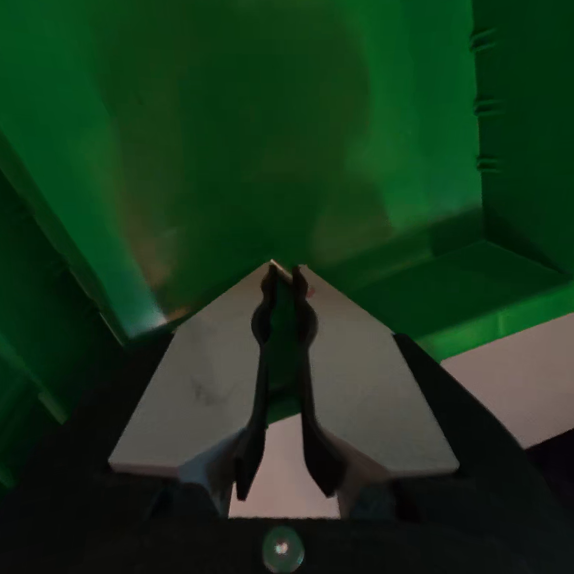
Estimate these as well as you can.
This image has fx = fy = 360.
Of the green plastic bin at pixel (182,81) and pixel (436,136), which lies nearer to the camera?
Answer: the green plastic bin at pixel (182,81)
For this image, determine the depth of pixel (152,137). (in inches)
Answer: around 5.4in
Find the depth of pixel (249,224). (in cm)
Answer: around 15.6cm
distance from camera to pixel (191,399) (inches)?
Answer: around 3.0in
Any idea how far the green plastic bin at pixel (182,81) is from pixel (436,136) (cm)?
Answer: around 10.4cm
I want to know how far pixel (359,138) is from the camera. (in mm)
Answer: around 150mm
